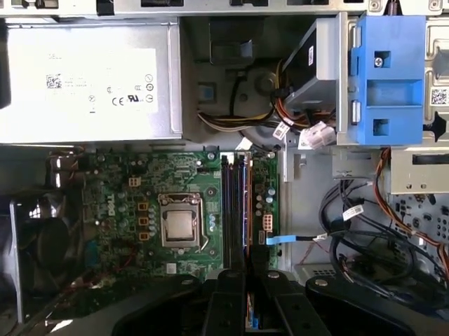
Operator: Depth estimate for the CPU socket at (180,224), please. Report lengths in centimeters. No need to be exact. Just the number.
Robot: 33
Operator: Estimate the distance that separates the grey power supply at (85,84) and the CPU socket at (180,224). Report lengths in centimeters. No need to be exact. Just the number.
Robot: 20
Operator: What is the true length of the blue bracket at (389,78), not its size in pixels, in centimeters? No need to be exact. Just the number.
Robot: 8
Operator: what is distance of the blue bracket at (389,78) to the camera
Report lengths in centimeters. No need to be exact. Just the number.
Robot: 18
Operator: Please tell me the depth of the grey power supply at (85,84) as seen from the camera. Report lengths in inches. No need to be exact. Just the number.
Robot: 7
